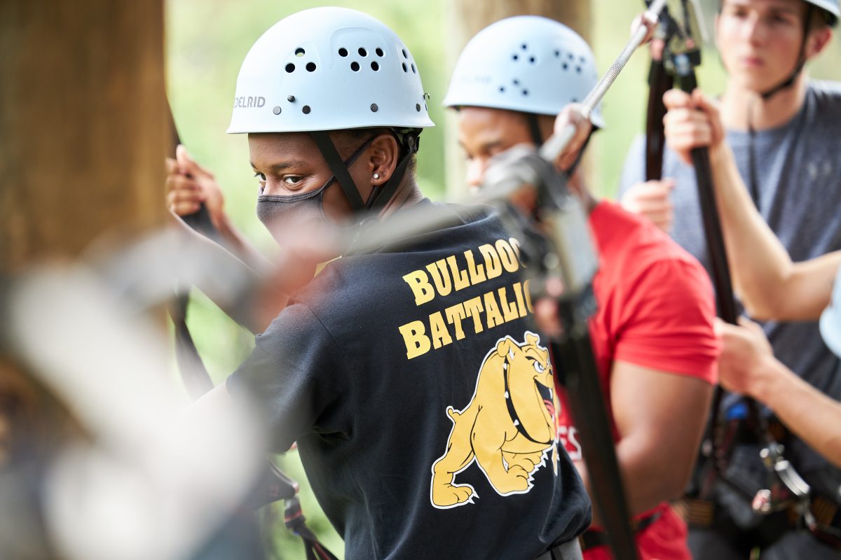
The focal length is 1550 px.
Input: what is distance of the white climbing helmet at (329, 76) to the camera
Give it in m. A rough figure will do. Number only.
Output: 2.0
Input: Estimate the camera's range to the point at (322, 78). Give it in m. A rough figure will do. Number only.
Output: 2.0
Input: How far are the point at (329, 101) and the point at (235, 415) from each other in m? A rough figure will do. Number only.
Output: 0.5
